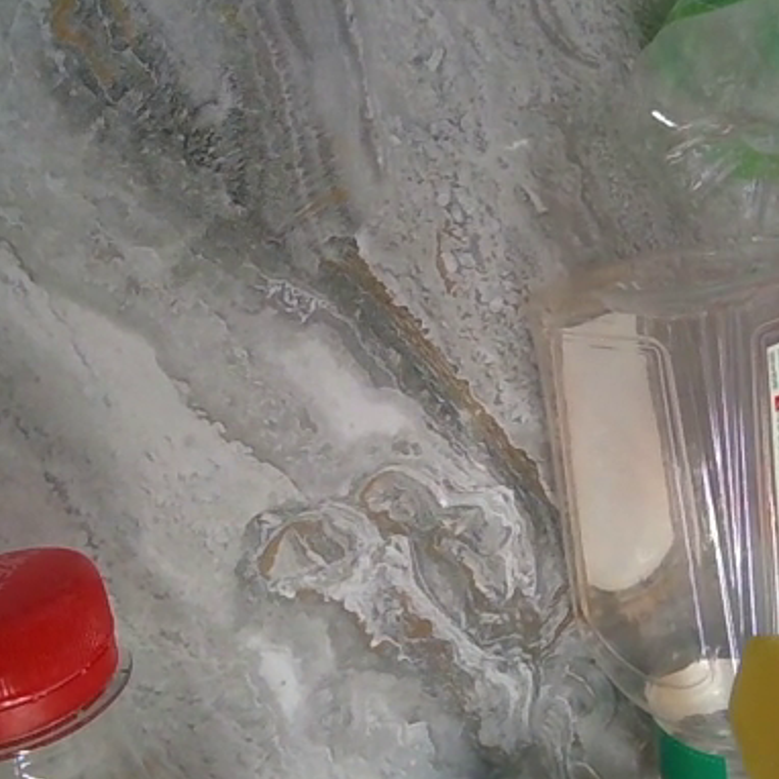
### If the camera pans right, does the red cap at [21, 622] leave the frame later or earlier than whatever is at the centre right now?
earlier

### Should a person facing the camera turn left to look at the red cap at [21, 622]?
no

